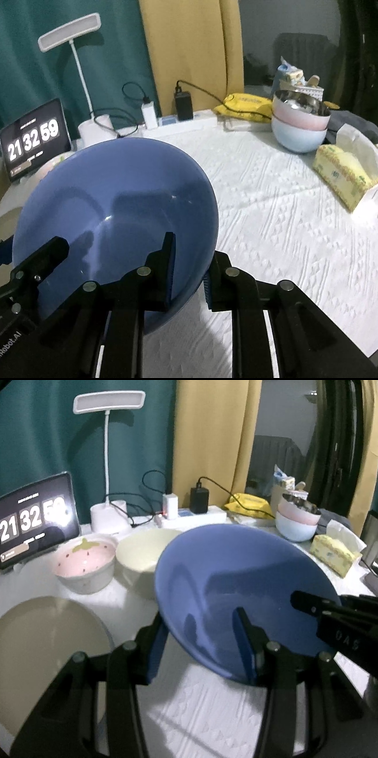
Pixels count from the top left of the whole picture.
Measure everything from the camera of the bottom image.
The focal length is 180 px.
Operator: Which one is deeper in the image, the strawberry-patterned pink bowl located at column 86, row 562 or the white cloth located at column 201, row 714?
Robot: Probably the strawberry-patterned pink bowl.
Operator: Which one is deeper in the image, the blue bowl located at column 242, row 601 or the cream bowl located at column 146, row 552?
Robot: Probably the cream bowl.
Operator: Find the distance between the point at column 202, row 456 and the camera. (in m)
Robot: Approximately 0.399 m.
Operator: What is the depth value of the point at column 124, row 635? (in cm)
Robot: The point at column 124, row 635 sits about 19.8 cm away.
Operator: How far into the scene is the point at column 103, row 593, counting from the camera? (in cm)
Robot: Somewhere near 25.3 cm.
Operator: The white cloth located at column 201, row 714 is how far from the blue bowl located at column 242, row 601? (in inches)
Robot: It comes to 5.3 in.
